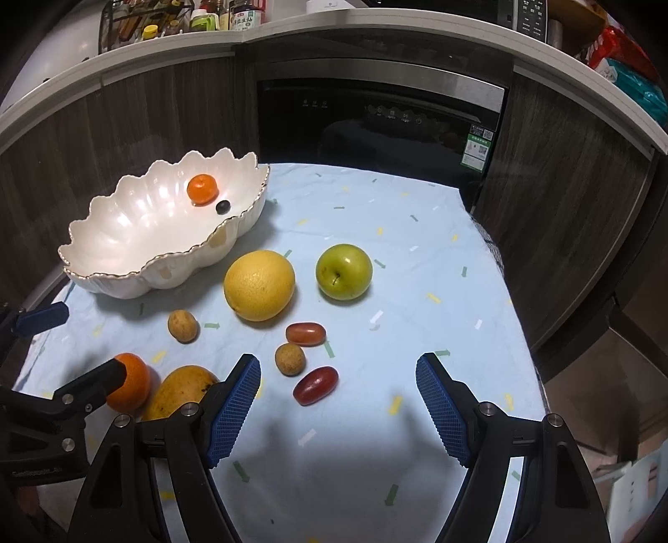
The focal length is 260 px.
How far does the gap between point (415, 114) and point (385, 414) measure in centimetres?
48.1

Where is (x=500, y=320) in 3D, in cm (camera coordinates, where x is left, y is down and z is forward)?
(-15.4, 3.1, 20.7)

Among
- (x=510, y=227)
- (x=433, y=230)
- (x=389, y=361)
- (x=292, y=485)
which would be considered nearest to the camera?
(x=292, y=485)

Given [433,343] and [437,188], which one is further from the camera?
[437,188]

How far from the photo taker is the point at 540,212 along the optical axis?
1.161 ft

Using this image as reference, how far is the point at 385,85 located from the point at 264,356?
499mm

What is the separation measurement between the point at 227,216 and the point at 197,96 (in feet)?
1.425

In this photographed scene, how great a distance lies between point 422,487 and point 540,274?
1.654 feet

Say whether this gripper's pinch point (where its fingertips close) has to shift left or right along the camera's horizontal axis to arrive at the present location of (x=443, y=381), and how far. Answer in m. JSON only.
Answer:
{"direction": "right", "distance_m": 0.041}

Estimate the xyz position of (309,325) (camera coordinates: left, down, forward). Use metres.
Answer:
(0.021, 0.028, 0.191)

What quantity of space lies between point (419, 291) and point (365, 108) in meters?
0.413

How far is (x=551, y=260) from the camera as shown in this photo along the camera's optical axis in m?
0.386

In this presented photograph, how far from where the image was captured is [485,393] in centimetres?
16.1

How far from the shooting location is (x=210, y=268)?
0.808 ft

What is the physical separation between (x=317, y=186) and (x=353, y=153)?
20.8 cm

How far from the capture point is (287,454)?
0.136 meters

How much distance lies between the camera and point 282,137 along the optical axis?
1.910 feet

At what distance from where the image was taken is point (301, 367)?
171 millimetres

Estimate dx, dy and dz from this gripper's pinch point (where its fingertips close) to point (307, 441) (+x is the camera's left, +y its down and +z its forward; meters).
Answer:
(0.020, 0.061, 0.013)

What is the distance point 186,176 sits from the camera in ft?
1.059

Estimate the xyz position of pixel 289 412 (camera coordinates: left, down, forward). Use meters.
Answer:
(0.032, 0.083, 0.156)

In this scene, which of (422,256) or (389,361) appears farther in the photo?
(422,256)

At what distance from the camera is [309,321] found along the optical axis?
20.8cm

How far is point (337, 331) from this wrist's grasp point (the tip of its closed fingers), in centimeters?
7.5

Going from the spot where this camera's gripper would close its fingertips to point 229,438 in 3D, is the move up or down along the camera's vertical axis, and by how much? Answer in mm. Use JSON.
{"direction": "down", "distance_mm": 18}

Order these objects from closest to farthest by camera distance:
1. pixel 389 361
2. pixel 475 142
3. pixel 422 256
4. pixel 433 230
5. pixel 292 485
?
pixel 292 485, pixel 389 361, pixel 422 256, pixel 433 230, pixel 475 142
